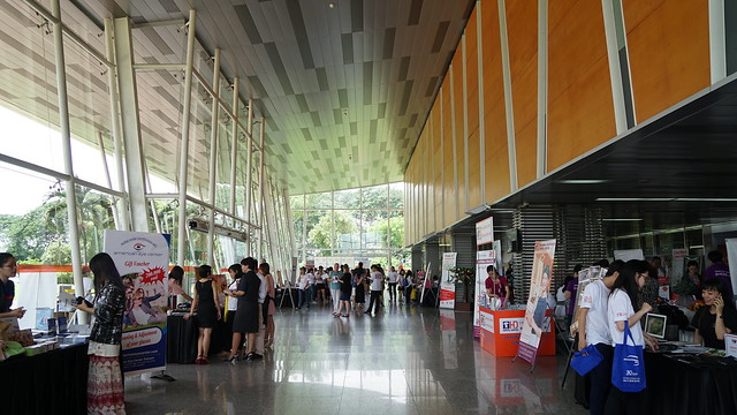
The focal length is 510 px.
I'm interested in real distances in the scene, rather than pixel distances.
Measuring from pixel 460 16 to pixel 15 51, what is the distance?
323 inches

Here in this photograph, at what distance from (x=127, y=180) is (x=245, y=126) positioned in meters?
7.28

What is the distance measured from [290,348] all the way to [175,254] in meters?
2.93

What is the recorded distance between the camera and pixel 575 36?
547 cm

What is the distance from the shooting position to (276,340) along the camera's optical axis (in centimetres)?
948

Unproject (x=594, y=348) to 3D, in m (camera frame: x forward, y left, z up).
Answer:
(3.87, -1.71, -1.06)

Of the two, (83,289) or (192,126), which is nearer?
(83,289)

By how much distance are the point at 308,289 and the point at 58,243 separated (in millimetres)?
11887

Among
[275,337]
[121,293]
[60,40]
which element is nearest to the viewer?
[121,293]

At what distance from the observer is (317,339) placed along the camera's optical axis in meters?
9.52

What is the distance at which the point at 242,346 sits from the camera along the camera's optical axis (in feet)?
26.8

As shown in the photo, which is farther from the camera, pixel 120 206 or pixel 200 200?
pixel 200 200

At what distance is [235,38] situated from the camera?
1051 centimetres

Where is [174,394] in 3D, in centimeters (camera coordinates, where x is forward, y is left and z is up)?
(550, 208, -201)

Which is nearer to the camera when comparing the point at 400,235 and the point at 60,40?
the point at 60,40

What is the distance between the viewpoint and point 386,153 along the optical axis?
2397cm

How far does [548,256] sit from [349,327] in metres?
5.79

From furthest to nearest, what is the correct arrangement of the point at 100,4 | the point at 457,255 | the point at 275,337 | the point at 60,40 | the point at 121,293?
the point at 457,255, the point at 275,337, the point at 100,4, the point at 60,40, the point at 121,293

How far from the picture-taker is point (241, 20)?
9.70 meters

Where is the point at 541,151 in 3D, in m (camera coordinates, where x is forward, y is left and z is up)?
(6.61, -2.23, 0.72)

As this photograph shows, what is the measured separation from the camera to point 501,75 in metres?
8.43

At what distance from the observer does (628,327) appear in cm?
365

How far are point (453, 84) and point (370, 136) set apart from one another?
24.6ft
